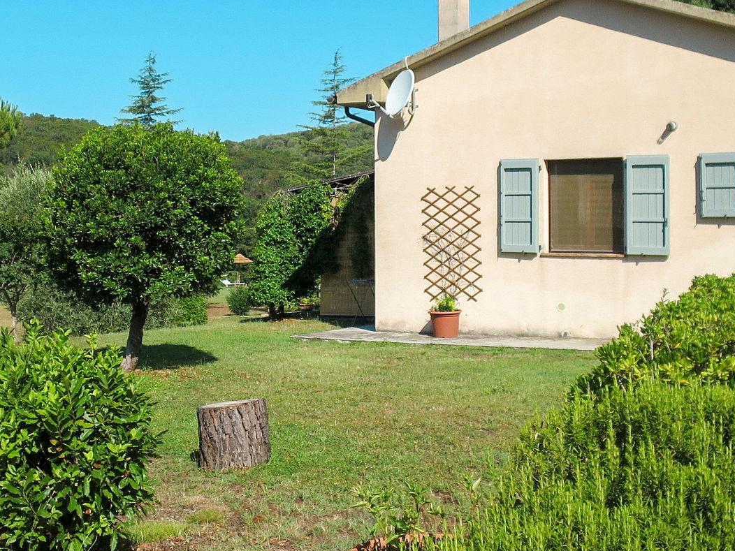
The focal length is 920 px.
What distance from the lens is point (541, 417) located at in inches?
144

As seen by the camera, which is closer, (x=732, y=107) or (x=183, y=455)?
(x=183, y=455)

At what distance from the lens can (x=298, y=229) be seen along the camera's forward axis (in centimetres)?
1816

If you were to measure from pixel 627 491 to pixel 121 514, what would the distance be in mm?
2281

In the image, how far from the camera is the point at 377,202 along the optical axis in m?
14.6

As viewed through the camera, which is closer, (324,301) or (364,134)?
(324,301)

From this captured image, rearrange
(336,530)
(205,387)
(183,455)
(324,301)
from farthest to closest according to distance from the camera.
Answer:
(324,301), (205,387), (183,455), (336,530)

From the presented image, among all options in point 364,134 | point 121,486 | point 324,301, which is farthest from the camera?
point 364,134

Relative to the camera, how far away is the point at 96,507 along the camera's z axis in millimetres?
3957

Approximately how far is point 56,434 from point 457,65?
10912mm

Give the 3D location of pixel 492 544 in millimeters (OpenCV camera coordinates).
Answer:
(330, 708, 2562)

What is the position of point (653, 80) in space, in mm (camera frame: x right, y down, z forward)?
(3866, -2648, 12471)

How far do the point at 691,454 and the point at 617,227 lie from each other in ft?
33.7

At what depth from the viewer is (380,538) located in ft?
13.4

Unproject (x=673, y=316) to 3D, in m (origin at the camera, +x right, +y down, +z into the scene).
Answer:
(1.57, 0.20, 4.87)

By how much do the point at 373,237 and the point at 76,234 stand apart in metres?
8.05

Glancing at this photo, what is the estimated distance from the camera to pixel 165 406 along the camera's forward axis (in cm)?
883

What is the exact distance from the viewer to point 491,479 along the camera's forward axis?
128 inches

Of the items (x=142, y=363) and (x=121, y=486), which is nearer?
(x=121, y=486)

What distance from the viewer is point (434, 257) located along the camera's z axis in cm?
1428

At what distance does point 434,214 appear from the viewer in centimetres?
1412

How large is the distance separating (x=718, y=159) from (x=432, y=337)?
4715 mm

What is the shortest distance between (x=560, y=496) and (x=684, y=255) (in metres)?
10.4
